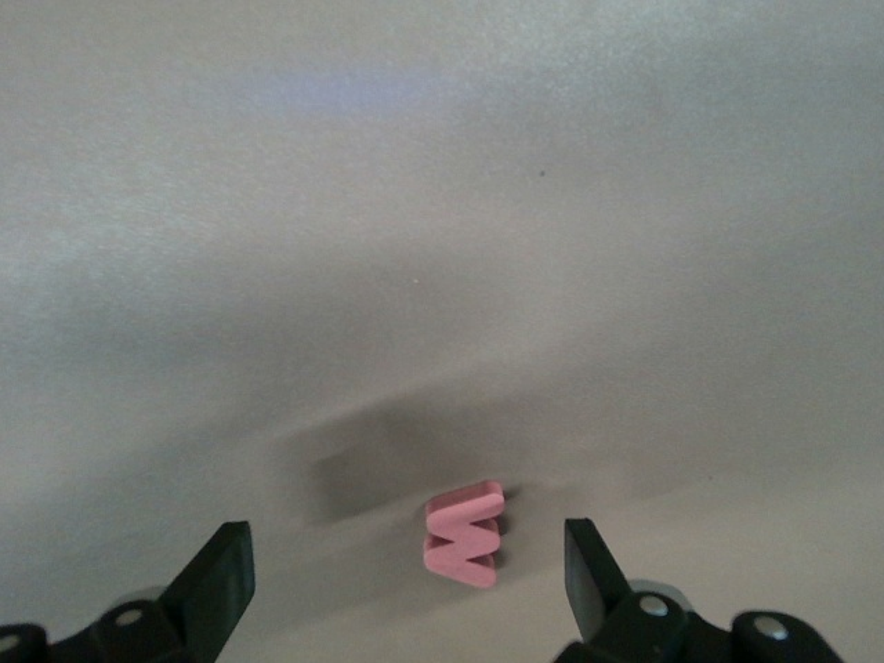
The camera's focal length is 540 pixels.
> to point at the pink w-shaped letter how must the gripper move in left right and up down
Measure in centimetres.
right 1.6 and down 0.6
